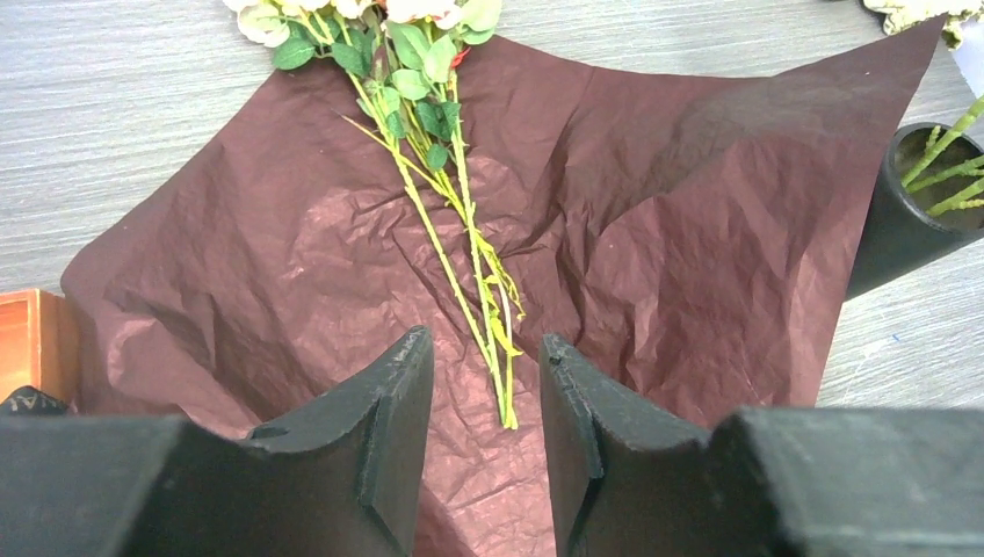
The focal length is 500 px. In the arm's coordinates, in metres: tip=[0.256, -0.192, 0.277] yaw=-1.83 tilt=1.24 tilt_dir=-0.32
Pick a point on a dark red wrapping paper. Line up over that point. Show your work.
Dark red wrapping paper: at (671, 186)
Where the gripper would land: (431, 420)
Error right in the picture ≈ 0.156 m
Error up in the picture ≈ 0.151 m
Picture right, in the arm's axes = (cos(yaw), sin(yaw)) = (cos(-1.83), sin(-1.83)) = (-0.256, -0.967)
Picture up, in the arm's axes = (-sin(yaw), cos(yaw)) = (0.967, -0.256)
Move = error right * picture right + error up * picture up = 0.156 * (-0.256, -0.967) + 0.151 * (0.967, -0.256) = (0.106, -0.190) m
Goal = tip + move = (0.256, -0.192) + (0.106, -0.190) = (0.362, -0.382) m
Distance to move = sqrt(0.106^2 + (-0.190)^2) = 0.218 m
Already lined up (within 0.02 m)? 0.218 >= 0.02, so no
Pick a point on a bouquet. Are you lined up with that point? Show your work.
Bouquet: at (398, 43)
Where the gripper would land: (431, 420)
Error right in the picture ≈ -0.045 m
Error up in the picture ≈ 0.324 m
Picture right, in the arm's axes = (cos(yaw), sin(yaw)) = (cos(-1.83), sin(-1.83)) = (-0.256, -0.967)
Picture up, in the arm's axes = (-sin(yaw), cos(yaw)) = (0.967, -0.256)
Move = error right * picture right + error up * picture up = -0.045 * (-0.256, -0.967) + 0.324 * (0.967, -0.256) = (0.325, -0.039) m
Goal = tip + move = (0.256, -0.192) + (0.325, -0.039) = (0.581, -0.231) m
Distance to move = sqrt(0.325^2 + (-0.039)^2) = 0.327 m
Lined up (within 0.02 m)? 0.327 >= 0.02, so no
